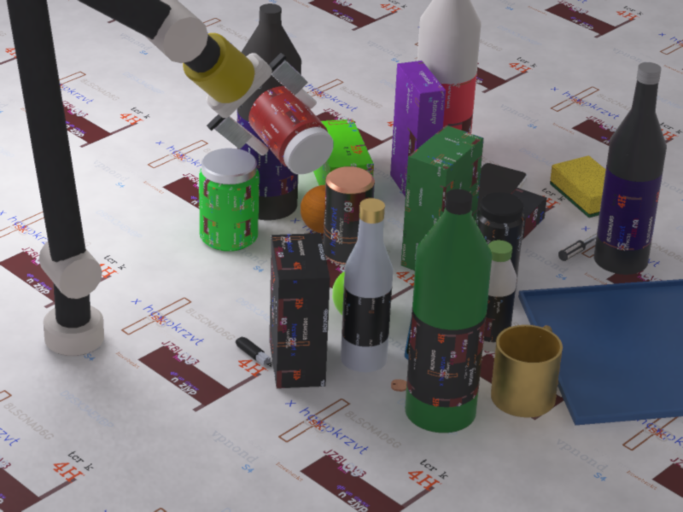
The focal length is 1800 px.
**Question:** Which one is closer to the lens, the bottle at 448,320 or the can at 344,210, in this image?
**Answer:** bottle

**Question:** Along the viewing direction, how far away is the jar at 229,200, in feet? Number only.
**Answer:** 8.0

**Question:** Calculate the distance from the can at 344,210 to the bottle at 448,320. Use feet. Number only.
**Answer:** 1.2

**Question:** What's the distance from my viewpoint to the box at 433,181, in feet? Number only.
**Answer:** 7.8

